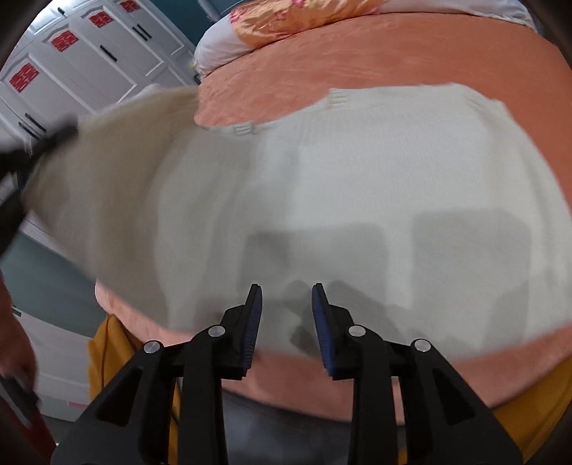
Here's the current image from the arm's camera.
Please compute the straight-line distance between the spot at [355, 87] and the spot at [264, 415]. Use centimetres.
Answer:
40.9 cm.
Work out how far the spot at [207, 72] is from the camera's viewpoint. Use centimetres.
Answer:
87.6 cm.
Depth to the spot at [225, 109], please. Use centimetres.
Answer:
44.9 cm.
